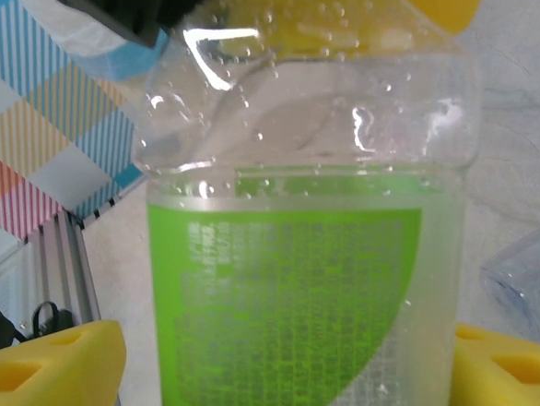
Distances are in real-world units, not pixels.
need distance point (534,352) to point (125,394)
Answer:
~13.6 inches
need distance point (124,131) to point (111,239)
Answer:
~7.3 inches
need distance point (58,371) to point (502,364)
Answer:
~3.3 inches
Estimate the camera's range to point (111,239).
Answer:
~18.6 inches
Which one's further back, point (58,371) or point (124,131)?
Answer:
Point (124,131)
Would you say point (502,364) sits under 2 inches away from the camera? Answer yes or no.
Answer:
No
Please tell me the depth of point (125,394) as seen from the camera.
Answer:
~12.8 inches
